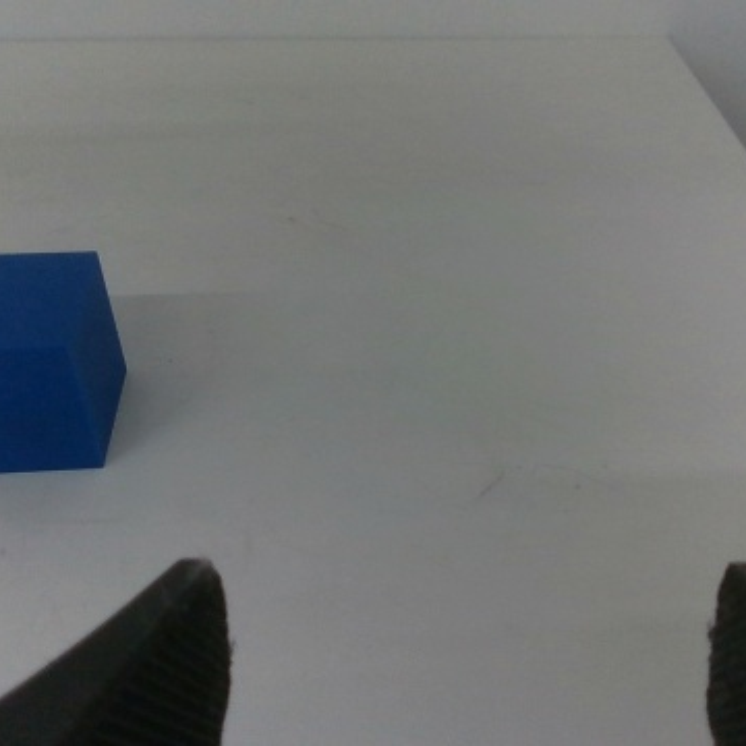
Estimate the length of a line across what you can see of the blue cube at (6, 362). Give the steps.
Real size ≈ 6.9 cm
Opposite edges: (1, 255), (11, 470)
Apparent size = √((11 − 1)² + (470 − 255)²) = 215 px
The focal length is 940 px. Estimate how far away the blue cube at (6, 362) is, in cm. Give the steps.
Distance = focal length × real size / apparent size = 940 × 6.9 / 215 = 30.2 cm
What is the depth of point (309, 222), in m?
0.426
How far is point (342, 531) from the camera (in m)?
0.286
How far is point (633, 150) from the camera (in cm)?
49.0
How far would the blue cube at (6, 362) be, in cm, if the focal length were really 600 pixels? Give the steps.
Distance = focal length × real size / apparent size = 600 × 6.9 / 215 = 19.3 cm
